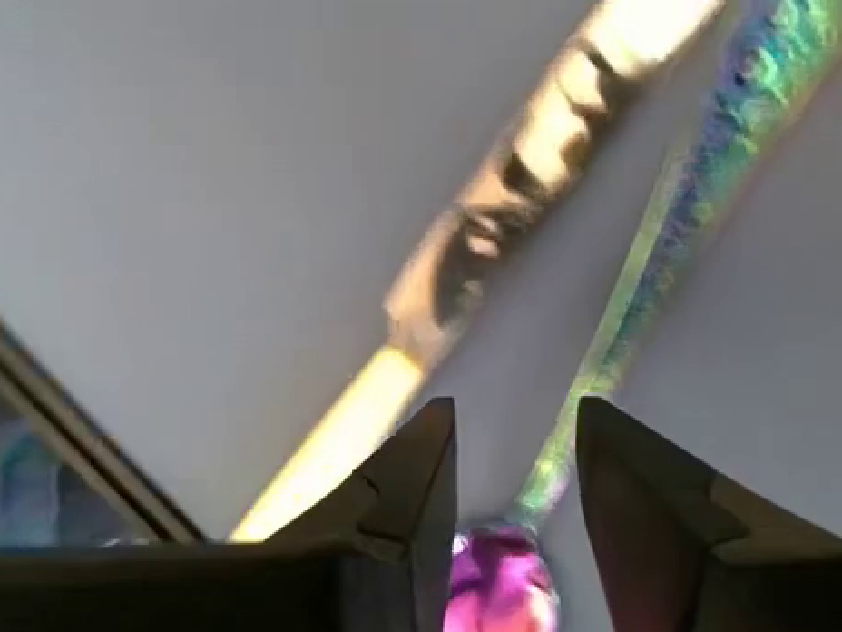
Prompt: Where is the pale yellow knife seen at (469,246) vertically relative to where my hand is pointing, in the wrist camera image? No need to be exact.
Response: About 24 millimetres up.

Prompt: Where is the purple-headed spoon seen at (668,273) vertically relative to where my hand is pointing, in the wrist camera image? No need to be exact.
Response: About 22 millimetres up.

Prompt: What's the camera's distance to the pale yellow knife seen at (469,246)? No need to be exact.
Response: Estimated at 137 millimetres.

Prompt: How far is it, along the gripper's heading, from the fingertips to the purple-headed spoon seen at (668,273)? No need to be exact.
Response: Roughly 27 millimetres.

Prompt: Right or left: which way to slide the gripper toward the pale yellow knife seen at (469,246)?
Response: Should be left.

